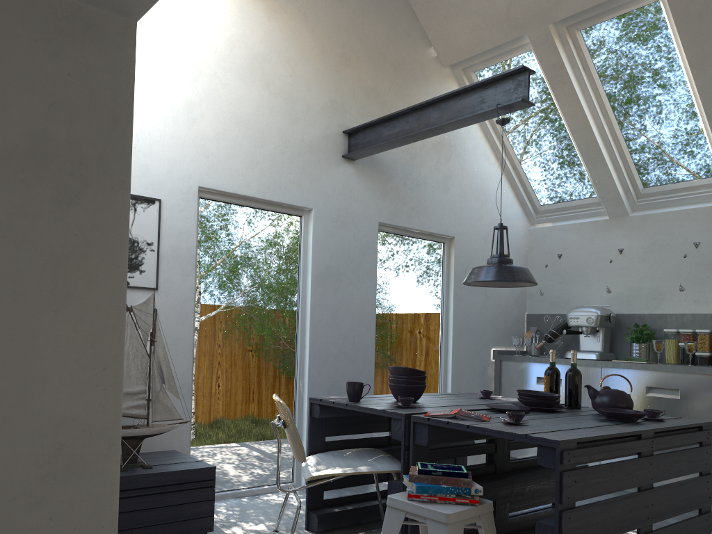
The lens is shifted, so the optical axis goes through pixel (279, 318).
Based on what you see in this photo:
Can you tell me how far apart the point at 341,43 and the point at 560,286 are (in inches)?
124

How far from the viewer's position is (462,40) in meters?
5.23

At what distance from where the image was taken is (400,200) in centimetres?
518

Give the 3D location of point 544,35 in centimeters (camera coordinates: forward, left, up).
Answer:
(478, -210, 223)

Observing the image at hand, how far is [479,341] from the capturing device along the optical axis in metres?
5.82

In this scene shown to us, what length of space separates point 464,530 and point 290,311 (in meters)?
2.02

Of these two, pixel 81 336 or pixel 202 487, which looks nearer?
pixel 81 336

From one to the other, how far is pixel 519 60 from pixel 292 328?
10.2 ft

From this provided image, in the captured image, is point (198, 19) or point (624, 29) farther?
point (624, 29)

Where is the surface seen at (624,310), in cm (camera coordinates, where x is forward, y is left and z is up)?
(549, -310, 8)

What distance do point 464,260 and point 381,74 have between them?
1.83m

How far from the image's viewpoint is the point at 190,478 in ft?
10.9

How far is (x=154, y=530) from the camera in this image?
3.19 meters

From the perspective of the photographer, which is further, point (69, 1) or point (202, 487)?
point (202, 487)

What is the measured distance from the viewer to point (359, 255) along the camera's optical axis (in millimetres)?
4909

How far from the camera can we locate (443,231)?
18.1 feet

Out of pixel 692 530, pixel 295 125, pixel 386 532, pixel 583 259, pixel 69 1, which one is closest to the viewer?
pixel 69 1

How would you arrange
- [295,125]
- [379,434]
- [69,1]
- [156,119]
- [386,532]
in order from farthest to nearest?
[379,434] > [295,125] > [156,119] > [386,532] > [69,1]

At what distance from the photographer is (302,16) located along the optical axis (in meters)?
4.57

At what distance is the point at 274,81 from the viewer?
14.5 feet

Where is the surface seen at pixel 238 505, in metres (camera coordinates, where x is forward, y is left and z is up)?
(4.08, 0.30, -1.25)

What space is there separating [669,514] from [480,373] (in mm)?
2934

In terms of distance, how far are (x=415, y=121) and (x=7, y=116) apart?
320cm
